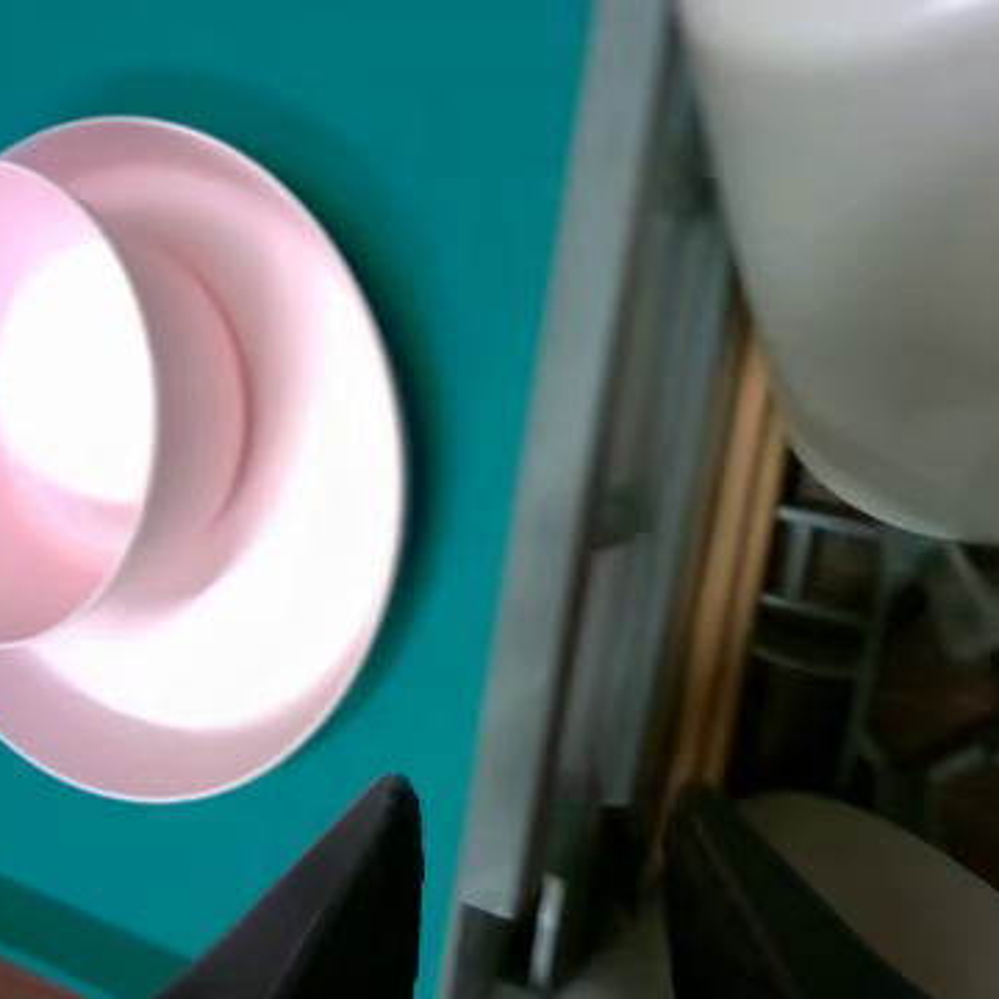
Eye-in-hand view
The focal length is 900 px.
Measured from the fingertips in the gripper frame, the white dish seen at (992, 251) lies 5.0 cm to the right, 5.5 cm up and 2.9 cm forward.
